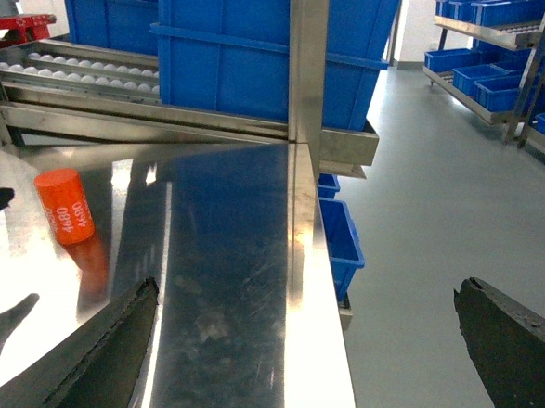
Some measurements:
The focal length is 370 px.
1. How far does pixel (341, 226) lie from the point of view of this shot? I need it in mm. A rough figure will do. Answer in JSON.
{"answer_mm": 1303}
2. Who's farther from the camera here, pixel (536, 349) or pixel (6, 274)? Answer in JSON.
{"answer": "pixel (6, 274)"}
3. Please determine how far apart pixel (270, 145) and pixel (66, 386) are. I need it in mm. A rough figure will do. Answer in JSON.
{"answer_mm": 683}
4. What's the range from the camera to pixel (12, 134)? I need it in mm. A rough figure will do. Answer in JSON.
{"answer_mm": 749}
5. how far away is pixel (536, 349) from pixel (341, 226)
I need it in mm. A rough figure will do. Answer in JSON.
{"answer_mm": 1249}
